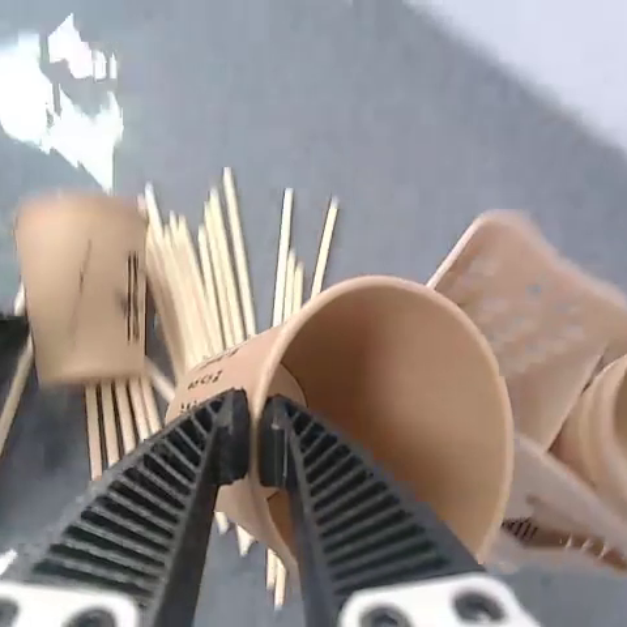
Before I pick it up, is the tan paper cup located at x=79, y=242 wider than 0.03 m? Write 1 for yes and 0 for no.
1
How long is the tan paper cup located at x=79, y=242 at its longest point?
About 0.093 m.
